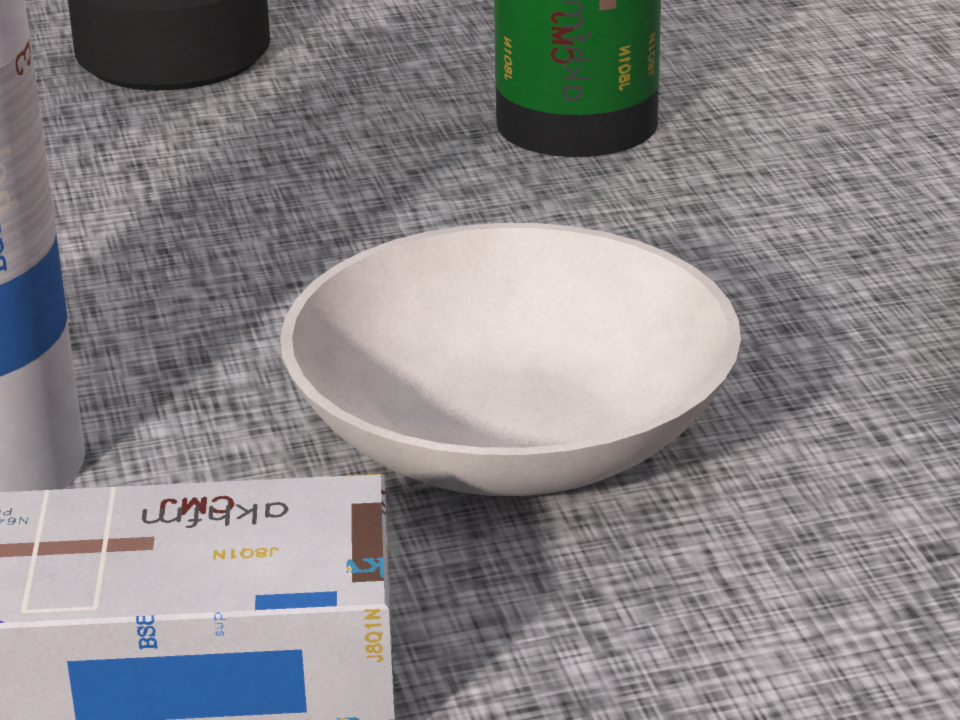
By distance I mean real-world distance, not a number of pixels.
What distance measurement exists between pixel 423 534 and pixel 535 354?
8.1cm

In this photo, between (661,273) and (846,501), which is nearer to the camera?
(846,501)

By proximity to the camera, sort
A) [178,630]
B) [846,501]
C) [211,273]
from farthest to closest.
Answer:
1. [211,273]
2. [846,501]
3. [178,630]

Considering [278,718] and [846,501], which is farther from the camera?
[846,501]

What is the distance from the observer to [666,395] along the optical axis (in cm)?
56.8

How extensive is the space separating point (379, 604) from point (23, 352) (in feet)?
0.421

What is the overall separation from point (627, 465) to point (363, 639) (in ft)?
0.330

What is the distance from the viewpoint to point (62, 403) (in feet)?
1.795

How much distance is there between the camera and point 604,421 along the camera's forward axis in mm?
570

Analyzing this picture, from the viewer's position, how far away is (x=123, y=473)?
1.840 feet

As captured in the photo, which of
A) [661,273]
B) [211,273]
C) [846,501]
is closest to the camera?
[846,501]

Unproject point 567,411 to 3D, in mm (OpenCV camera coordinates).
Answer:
(23, 13, 574)

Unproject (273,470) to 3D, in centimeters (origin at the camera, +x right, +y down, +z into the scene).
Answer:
(-5.2, 2.8, 56.1)

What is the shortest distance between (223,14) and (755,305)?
23.2cm

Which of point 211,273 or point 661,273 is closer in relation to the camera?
point 661,273

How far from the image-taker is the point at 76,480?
1.833 ft

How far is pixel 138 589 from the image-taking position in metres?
0.456

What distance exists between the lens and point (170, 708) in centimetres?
46.0

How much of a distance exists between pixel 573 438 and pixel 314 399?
0.237 ft

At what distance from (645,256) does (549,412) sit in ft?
0.170

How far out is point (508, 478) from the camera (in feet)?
1.696

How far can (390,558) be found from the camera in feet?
1.730

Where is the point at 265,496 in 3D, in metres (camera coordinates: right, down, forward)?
(-0.047, 0.030, 0.484)
